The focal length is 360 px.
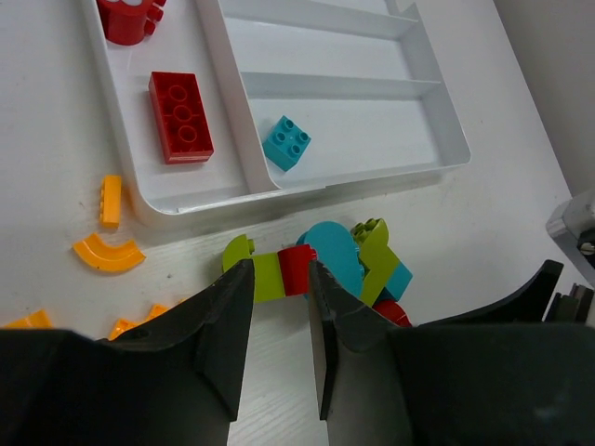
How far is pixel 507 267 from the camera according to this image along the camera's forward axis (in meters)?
0.450

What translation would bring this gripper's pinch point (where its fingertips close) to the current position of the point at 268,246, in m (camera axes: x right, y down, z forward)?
(-0.019, -0.001, 0.145)

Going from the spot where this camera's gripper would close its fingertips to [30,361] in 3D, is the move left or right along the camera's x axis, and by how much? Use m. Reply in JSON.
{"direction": "left", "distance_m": 0.018}

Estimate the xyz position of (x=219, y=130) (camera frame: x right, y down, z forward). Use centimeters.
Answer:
(-6.5, -7.9, 29.5)

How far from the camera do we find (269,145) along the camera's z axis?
0.295m

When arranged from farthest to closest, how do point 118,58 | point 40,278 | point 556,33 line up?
point 556,33 > point 118,58 > point 40,278

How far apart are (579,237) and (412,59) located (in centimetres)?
34.4

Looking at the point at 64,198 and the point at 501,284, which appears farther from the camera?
the point at 501,284

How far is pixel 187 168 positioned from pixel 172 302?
0.100m

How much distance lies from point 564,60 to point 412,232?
471 millimetres

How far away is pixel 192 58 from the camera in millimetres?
299

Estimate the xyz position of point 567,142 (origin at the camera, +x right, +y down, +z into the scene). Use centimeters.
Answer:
(45.3, -14.4, 60.7)

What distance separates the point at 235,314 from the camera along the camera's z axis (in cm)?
10.4

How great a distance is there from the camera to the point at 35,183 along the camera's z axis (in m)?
0.225

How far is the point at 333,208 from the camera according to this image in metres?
0.336

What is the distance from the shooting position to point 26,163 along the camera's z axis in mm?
225

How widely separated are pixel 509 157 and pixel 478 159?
0.080 m

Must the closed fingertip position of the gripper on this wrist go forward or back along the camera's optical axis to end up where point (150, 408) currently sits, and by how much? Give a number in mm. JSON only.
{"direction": "back", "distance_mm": 98}

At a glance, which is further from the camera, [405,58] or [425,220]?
[405,58]

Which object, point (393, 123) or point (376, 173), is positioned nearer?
point (376, 173)

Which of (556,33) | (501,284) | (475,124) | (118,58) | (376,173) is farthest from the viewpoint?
(556,33)

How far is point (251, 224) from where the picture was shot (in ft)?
0.956

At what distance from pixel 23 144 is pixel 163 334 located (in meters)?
0.225

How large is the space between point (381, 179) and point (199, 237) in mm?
174

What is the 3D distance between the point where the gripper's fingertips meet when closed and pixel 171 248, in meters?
0.136

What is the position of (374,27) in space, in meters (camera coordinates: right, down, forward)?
(0.085, -0.228, 0.409)

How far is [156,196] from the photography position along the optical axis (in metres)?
0.258
